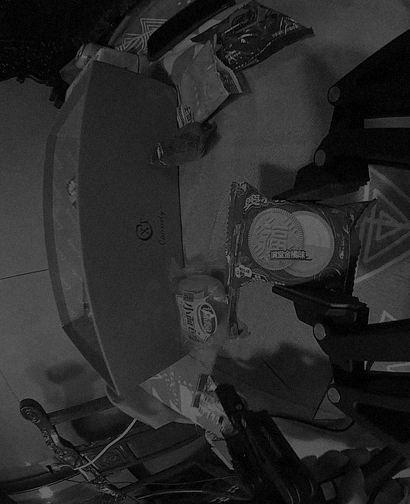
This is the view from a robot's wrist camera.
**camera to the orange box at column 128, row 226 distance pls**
19 centimeters.

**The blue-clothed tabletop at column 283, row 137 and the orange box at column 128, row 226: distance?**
15 centimeters.

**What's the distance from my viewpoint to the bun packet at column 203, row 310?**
19 centimeters.

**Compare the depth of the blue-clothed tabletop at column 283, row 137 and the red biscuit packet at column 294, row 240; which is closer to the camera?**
The red biscuit packet.

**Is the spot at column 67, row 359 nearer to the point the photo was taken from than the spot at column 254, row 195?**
No.

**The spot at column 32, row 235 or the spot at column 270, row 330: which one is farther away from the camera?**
The spot at column 32, row 235.

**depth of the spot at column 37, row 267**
42 centimeters.

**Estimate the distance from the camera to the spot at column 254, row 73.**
15 centimeters.

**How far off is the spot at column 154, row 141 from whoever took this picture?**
20 centimeters.

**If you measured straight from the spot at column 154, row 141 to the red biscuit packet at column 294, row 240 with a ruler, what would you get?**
18 centimeters.

